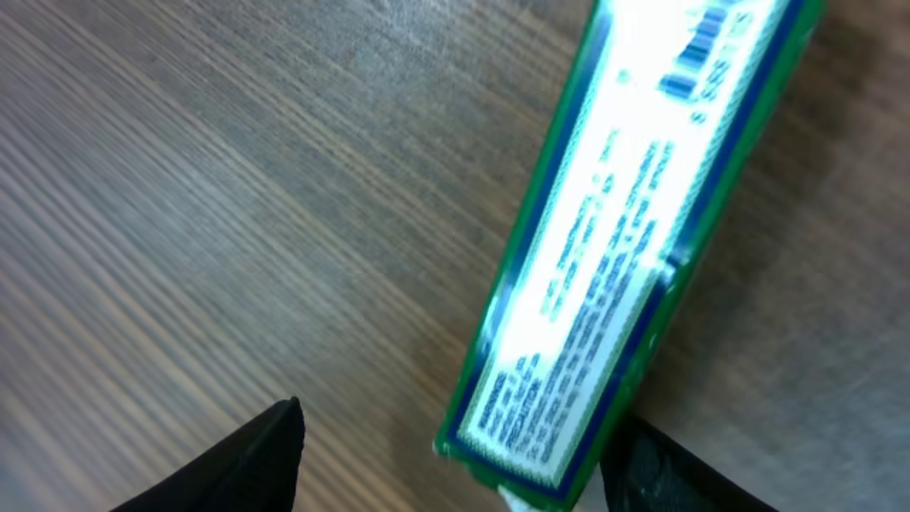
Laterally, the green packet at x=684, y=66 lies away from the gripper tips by 1.2 in right.
